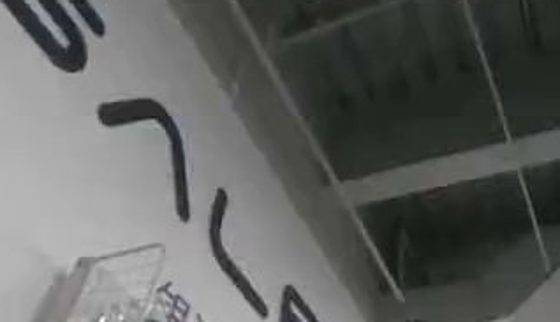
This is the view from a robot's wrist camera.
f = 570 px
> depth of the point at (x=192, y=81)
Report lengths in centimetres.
226.2 cm.
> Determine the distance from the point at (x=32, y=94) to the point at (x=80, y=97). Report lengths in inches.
7.0 in.
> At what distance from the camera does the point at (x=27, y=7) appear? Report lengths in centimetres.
158.3 cm.
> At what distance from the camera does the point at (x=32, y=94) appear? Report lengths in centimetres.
152.6 cm.
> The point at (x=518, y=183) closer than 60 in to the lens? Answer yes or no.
No.
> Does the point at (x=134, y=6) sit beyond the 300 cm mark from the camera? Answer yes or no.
No.
